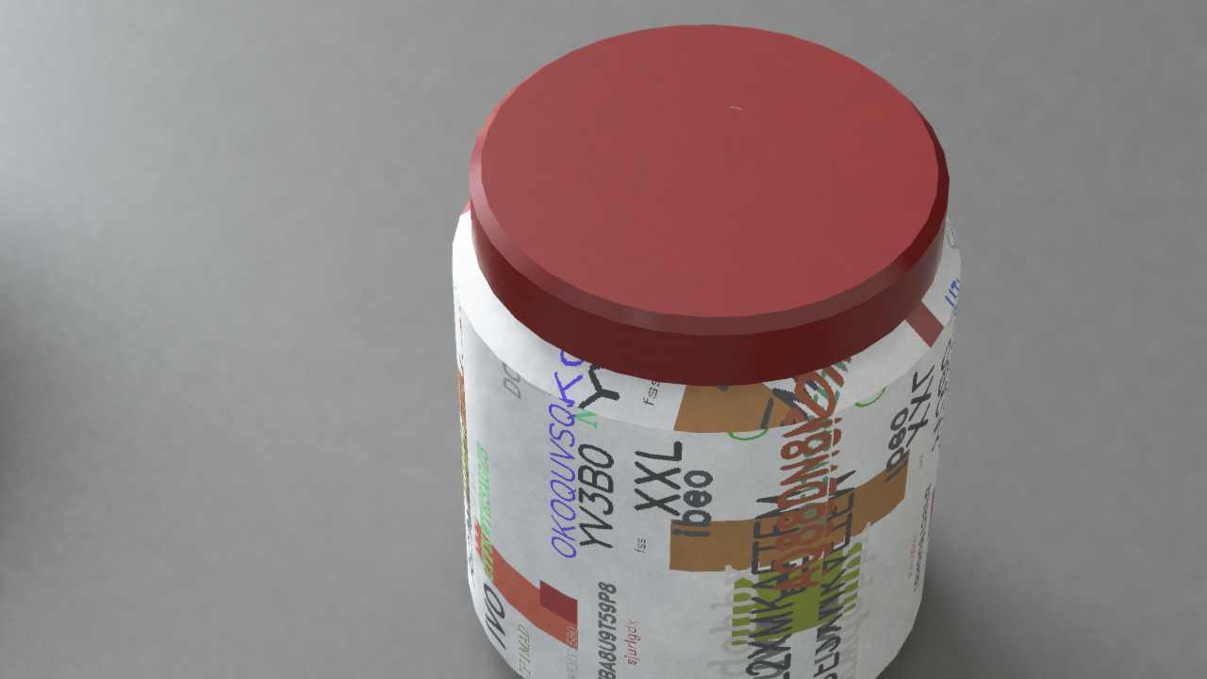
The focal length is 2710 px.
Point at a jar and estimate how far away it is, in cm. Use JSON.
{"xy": [702, 360], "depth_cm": 42.3}
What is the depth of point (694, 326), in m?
0.419
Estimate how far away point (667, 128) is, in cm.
45.3
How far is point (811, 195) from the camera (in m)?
0.440
